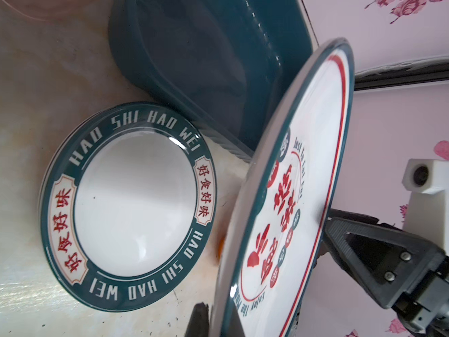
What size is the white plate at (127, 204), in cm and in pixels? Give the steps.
Physical span ~ 19.2 cm
Opposite edges: (120, 105), (136, 308)
Span in the image = sqrt((136 - 120)**2 + (308 - 105)**2) = 204 px
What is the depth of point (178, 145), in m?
0.28
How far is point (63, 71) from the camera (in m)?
0.20
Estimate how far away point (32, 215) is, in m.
0.19
